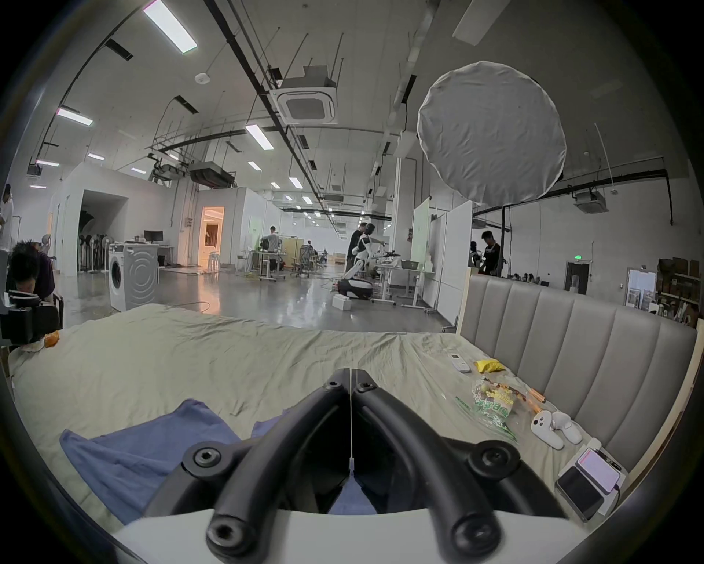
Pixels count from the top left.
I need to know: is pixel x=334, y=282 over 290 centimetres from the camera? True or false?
true

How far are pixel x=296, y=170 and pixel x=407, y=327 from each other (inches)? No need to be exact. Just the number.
260

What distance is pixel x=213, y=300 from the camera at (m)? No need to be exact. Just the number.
2.98

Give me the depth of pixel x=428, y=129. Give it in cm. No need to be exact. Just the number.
91

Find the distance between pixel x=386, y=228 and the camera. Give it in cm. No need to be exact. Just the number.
687

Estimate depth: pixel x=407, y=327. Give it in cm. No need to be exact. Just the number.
266

